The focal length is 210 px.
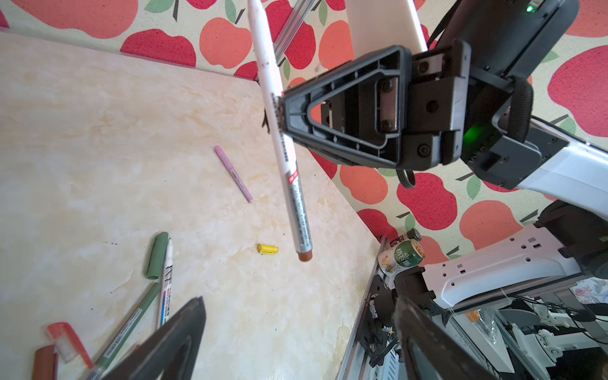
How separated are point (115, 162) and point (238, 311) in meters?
0.275

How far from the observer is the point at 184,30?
21.13 inches

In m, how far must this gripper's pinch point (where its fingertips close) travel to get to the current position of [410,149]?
0.105

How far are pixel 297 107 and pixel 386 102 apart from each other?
60 mm

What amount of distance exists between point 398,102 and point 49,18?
0.592 meters

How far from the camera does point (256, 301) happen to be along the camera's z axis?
0.336m

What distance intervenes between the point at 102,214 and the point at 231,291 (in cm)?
19.2

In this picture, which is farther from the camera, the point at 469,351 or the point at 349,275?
the point at 469,351

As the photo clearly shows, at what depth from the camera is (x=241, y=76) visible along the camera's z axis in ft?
2.583

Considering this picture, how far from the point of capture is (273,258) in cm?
40.1

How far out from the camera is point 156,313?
25.1 centimetres

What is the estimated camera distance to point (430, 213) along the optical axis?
26.63 inches

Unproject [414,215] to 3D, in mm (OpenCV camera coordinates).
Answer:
(378, 92, 701)

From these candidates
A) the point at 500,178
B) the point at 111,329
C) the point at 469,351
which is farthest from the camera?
the point at 469,351

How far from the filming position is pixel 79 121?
1.036ft

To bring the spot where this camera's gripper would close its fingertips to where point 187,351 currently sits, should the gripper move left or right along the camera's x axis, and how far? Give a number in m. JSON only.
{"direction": "left", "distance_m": 0.042}

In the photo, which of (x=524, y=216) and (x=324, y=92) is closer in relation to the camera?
(x=324, y=92)

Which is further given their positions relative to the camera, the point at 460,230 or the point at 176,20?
the point at 460,230

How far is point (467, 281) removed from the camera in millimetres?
371

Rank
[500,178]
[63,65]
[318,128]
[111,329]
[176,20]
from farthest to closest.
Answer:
[176,20], [63,65], [111,329], [500,178], [318,128]

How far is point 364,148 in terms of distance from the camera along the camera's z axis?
12.6cm

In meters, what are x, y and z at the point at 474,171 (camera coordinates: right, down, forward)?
(0.166, -0.012, 0.201)

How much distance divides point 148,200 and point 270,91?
31.0 centimetres

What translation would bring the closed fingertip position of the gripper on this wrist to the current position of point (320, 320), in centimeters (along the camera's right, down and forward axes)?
(4.0, 18.2, 29.7)

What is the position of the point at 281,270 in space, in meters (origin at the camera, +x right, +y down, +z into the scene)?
(-0.033, 0.149, 0.397)

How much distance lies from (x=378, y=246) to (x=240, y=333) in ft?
1.709

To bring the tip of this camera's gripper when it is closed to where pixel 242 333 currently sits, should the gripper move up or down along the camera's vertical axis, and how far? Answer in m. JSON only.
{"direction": "down", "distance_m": 0.142}
